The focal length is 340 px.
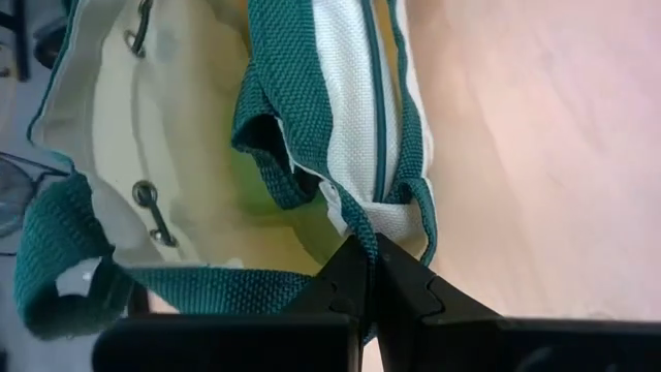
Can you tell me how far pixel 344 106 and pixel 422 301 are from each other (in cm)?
7.5

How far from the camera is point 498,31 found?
18.7 cm

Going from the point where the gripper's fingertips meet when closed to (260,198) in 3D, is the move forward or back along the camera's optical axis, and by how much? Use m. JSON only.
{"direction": "forward", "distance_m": 0.046}

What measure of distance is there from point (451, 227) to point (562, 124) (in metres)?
0.08

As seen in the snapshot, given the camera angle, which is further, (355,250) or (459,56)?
(459,56)

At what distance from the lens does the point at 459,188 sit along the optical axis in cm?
18.9

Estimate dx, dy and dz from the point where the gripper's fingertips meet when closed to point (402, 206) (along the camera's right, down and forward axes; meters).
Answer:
(0.014, -0.013, 0.007)

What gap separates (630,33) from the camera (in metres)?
0.16

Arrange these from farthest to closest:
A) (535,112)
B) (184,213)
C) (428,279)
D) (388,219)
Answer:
(535,112), (184,213), (388,219), (428,279)

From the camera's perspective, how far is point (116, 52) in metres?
0.17

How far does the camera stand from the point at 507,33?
0.18 metres

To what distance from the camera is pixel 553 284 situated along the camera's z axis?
16.7cm

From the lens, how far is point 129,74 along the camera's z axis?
0.17 m

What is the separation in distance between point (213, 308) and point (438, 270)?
0.13 m

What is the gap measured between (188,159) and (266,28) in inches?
2.89

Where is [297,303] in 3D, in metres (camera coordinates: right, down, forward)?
(-0.007, 0.021, 0.062)

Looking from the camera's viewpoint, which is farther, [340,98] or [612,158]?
[612,158]

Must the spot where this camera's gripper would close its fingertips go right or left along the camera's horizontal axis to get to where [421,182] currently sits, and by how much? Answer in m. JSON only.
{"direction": "right", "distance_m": 0.021}

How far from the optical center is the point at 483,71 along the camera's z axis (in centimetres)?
18.9

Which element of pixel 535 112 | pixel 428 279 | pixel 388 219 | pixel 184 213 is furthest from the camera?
pixel 535 112

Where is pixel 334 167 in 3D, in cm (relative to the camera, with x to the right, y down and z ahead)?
(0.0, -0.8, 11.6)

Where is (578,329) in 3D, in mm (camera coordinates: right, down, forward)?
(26, 15, 34)

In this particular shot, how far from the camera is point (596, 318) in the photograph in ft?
0.52

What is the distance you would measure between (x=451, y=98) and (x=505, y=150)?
43 mm

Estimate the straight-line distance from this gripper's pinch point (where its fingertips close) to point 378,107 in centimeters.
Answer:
4.9

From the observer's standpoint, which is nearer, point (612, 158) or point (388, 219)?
point (388, 219)
